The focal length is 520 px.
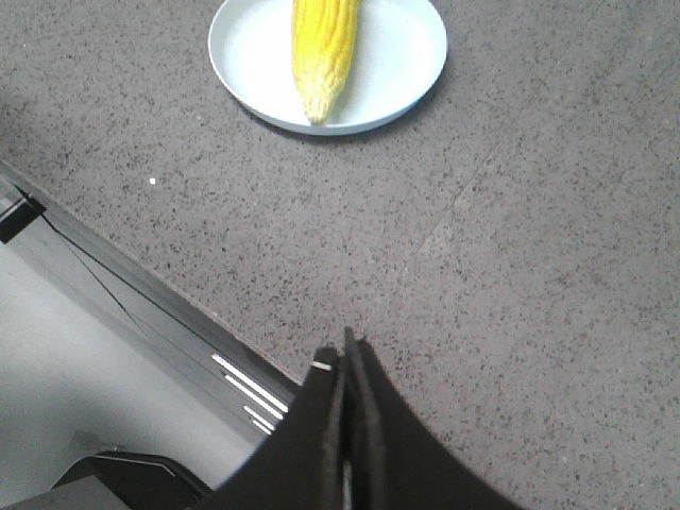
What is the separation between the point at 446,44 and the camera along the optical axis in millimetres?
434

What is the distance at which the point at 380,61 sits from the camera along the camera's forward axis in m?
0.42

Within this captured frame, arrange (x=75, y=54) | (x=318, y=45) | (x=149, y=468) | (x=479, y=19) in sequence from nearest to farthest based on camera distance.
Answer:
(x=318, y=45) → (x=75, y=54) → (x=479, y=19) → (x=149, y=468)

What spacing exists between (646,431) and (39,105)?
0.45 meters

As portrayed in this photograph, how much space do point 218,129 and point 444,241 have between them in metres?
0.18

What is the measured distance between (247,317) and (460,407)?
133 mm

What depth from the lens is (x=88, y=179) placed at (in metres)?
0.36

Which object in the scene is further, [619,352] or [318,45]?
[318,45]

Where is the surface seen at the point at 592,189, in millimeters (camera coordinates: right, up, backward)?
(177, 37, -364)

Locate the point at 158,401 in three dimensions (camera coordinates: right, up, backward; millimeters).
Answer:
(-383, -341, -1135)

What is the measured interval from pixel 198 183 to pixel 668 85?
371mm

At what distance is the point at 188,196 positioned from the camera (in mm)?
356

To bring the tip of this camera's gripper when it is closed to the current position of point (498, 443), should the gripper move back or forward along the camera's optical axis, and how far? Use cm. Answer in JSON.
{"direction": "forward", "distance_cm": 16.5}

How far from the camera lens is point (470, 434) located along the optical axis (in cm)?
28.3

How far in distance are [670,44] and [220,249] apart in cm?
40.6

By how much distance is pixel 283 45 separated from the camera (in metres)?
0.42

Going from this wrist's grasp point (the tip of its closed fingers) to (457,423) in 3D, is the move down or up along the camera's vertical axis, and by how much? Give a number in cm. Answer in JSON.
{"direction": "down", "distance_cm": 6.6}

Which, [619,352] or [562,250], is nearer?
[619,352]

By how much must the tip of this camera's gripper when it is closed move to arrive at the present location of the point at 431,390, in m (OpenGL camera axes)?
(0.050, -0.051, -0.178)

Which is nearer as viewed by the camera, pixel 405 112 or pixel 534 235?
pixel 534 235

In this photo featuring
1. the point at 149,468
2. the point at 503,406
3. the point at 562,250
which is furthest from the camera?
the point at 149,468

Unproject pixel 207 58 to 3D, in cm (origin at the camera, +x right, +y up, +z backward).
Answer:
(-10.3, 14.7, -42.0)

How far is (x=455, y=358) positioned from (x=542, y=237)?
0.10 meters

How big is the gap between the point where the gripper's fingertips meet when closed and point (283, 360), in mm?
191

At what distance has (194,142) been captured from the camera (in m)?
0.38

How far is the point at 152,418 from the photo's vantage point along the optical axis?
111.9 centimetres

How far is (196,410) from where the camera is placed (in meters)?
1.12
